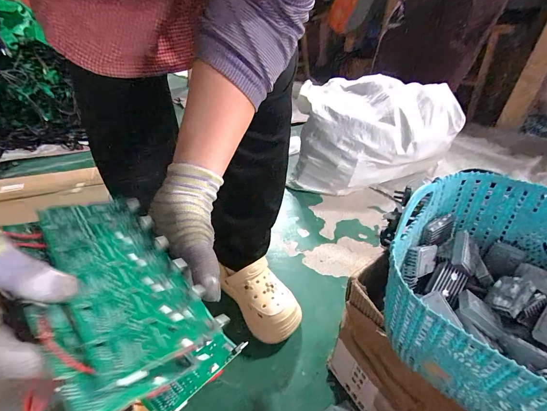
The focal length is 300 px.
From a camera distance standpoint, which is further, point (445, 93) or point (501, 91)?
point (501, 91)

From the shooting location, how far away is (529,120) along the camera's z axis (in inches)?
51.40

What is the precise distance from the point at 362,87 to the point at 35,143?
49.66 inches

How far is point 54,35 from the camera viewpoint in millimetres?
363

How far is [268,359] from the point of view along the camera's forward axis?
1.854ft

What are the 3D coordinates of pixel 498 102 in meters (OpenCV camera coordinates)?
(1.116, -0.504, 1.495)

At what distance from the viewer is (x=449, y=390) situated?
260mm

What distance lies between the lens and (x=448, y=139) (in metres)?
0.974

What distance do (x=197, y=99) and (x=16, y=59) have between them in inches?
48.85

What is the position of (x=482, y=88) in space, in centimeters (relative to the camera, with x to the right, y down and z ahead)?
(111.1, -61.6, 160.6)

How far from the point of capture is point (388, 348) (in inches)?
14.01

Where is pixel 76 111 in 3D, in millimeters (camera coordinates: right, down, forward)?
(-814, -386, 1260)

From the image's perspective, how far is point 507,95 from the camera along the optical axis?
1452mm

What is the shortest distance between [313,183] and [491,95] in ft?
3.926

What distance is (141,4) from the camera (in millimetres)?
346

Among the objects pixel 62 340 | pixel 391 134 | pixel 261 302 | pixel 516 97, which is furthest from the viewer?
pixel 516 97

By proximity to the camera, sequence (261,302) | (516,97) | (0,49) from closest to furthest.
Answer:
(261,302) < (0,49) < (516,97)

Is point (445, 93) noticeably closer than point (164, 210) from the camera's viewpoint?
No

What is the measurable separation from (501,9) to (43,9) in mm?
1380

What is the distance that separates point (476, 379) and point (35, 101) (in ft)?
4.918

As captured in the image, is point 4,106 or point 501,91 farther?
point 501,91

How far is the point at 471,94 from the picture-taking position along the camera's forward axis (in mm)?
1659

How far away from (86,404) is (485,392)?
278mm
